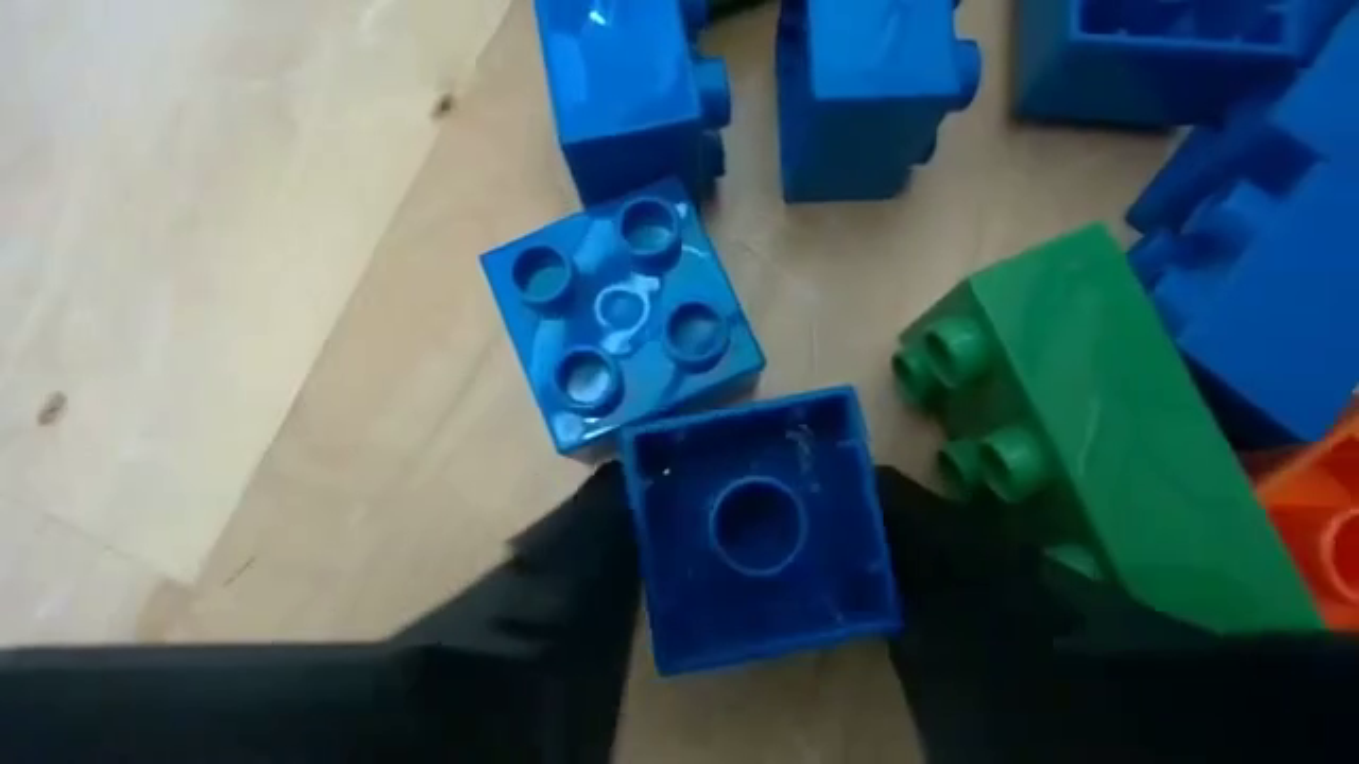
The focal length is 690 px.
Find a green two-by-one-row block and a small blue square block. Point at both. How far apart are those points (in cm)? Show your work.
Green two-by-one-row block: pixel (1041, 363), depth ≈ 7.7 cm
Small blue square block: pixel (1247, 276), depth ≈ 7.9 cm
Offset in the image plane ≈ 2.7 cm
Depth offset = 7.9 - 7.7 = 0.2 cm
Straight-line distance = √(offset in the image plane² + depth offset²) = √(2.7² + 0.2²) = 2.7 cm
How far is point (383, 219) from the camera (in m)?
0.115
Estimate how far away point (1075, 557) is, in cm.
7.5
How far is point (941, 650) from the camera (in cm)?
7.5
